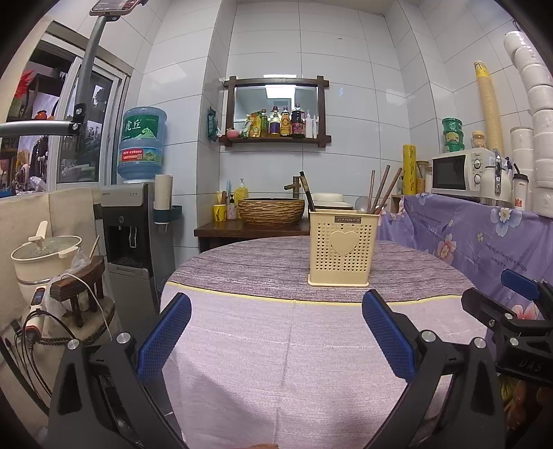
### Which is nearer to us in this shot, point (412, 158) or point (381, 134)?
Point (412, 158).

### Find the depth of point (204, 89). [centimetres]
99.9 cm.

### the camera and point (182, 343) more than 10 cm apart? Reply YES or NO.
YES.

